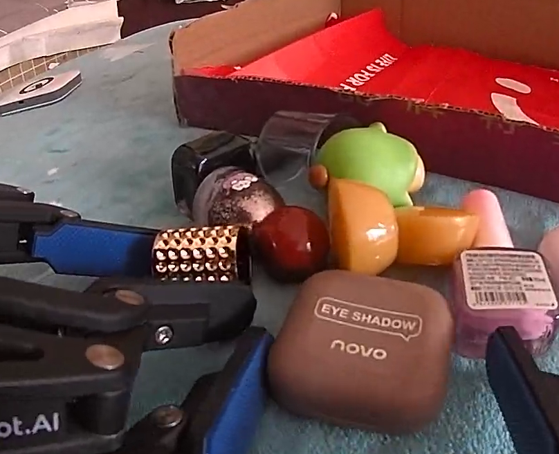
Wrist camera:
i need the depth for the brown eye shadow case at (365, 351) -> 4.1in
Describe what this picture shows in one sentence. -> Black and blue robot gripper parts surround a cluster of small items, including a novo eye shadow case, a green toy and shiny rounded objects, on a teal cloth in front of an open box.
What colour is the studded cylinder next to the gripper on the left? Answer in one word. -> Gold
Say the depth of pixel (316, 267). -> 5.6in
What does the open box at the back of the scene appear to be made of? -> The open box appears to be made of cardboard.
